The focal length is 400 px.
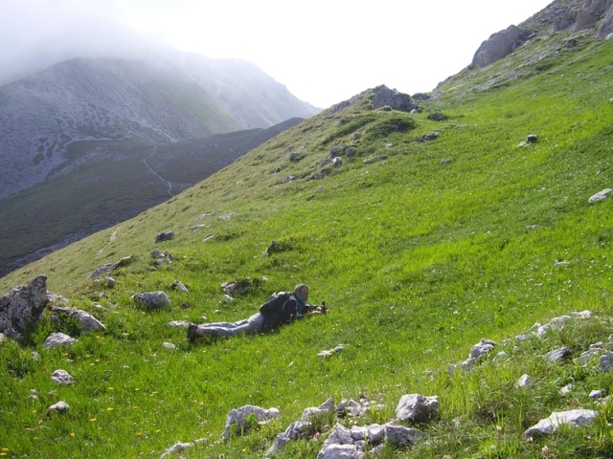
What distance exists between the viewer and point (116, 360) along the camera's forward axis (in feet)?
44.1

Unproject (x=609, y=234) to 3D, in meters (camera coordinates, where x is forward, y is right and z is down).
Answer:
(14.35, 10.90, 0.19)

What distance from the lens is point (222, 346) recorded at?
15117 millimetres

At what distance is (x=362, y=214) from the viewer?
28.3 m

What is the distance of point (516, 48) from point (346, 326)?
3313 inches

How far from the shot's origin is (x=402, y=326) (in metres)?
13.9

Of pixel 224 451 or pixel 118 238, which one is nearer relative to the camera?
pixel 224 451

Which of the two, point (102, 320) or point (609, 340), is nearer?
point (609, 340)

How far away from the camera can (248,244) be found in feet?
90.5

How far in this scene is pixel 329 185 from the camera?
38156mm

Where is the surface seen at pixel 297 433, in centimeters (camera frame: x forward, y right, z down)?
(679, -15, 348)

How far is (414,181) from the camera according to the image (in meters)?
31.9

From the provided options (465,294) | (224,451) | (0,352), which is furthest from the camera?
(465,294)

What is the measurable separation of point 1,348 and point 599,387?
15.1 meters

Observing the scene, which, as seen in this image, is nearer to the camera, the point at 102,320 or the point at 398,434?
the point at 398,434

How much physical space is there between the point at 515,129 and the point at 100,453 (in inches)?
1421

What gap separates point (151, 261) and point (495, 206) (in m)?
20.0

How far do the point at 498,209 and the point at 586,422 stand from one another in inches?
715

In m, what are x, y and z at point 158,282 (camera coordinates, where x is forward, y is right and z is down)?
(20.36, -7.55, 2.71)

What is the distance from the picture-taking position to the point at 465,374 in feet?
23.7

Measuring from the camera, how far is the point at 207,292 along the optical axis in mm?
20375

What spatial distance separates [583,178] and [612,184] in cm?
182

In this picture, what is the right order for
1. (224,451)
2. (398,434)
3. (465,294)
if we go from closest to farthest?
(398,434) < (224,451) < (465,294)
